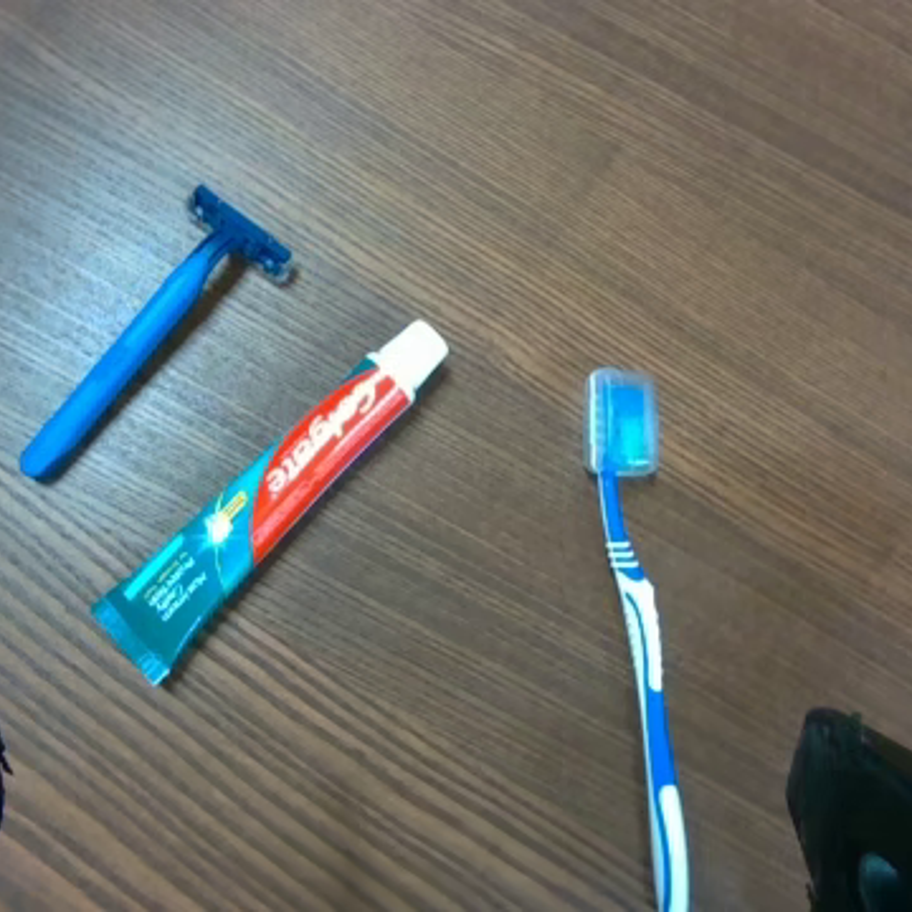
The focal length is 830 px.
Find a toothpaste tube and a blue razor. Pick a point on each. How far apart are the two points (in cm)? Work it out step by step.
Toothpaste tube: at (155, 611), depth: about 26.1 cm
Blue razor: at (239, 239), depth: about 28.1 cm
Offset across the image: about 12.6 cm
Depth offset = 28.1 - 26.1 = 2.0 cm
Distance = sqrt(offset across the image^2 + depth offset^2) = sqrt(12.6^2 + 2.0^2) = 12.8 cm
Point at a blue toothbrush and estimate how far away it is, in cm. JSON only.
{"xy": [621, 419], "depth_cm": 28.5}
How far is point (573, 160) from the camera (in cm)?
31.0
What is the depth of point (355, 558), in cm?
28.0
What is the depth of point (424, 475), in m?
0.286
